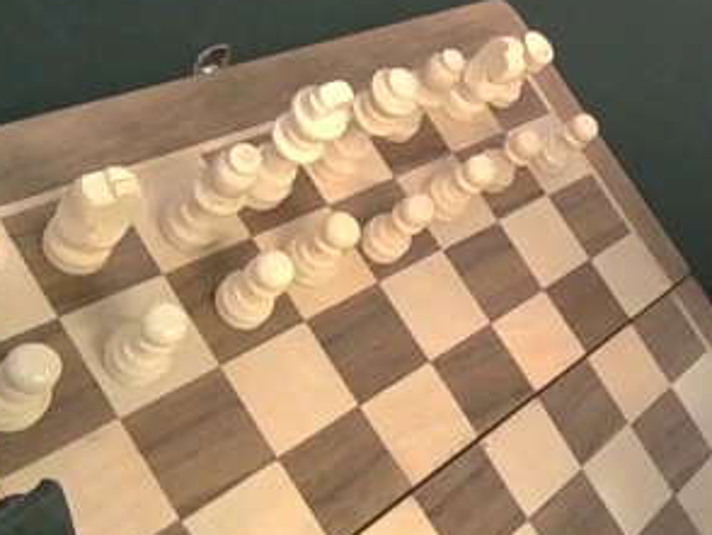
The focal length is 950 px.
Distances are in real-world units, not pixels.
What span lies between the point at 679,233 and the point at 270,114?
0.216 m

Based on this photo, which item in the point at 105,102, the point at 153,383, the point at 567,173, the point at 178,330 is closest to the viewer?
the point at 178,330

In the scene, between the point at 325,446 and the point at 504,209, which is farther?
the point at 504,209

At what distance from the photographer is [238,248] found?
11.29 inches

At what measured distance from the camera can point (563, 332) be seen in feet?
1.094

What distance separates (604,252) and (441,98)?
3.75 inches

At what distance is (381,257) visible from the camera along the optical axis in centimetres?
30.6

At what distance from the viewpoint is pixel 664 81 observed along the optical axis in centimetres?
48.0

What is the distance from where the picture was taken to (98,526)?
0.777 ft

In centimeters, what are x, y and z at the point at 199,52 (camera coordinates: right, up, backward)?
(-5.3, 7.5, -34.1)

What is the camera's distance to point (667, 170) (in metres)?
0.448

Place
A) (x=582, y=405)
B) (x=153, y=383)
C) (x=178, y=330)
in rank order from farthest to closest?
1. (x=582, y=405)
2. (x=153, y=383)
3. (x=178, y=330)

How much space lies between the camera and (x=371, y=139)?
33.0 centimetres

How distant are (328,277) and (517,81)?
12.5cm

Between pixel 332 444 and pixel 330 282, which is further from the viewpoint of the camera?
pixel 330 282

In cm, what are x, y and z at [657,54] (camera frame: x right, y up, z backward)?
(16.1, 11.4, -48.7)

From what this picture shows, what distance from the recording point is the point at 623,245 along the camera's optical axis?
0.369m

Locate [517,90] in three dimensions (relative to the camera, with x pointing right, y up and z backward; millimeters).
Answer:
(63, 69, -365)

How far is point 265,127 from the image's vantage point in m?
0.309

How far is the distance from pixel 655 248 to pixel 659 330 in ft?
0.124

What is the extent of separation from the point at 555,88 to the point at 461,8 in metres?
0.052

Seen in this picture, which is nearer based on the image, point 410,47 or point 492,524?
point 492,524

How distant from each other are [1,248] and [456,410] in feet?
0.462
